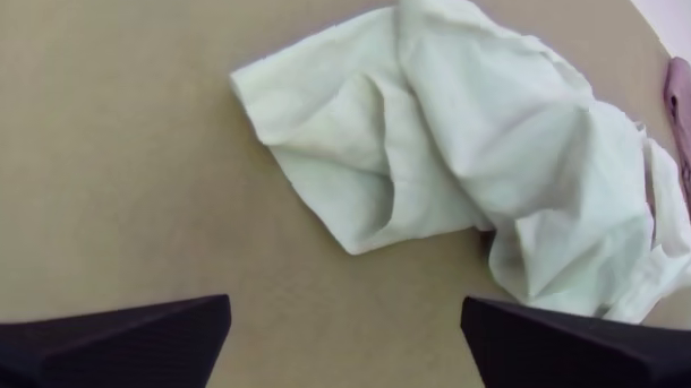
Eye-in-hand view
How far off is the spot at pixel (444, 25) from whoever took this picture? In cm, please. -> I'd estimate 21.2cm.
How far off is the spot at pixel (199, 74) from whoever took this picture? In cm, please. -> I'd estimate 17.8cm.
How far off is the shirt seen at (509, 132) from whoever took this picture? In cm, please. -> I'd estimate 20.7cm.
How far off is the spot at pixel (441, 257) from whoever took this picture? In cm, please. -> I'd estimate 24.1cm.
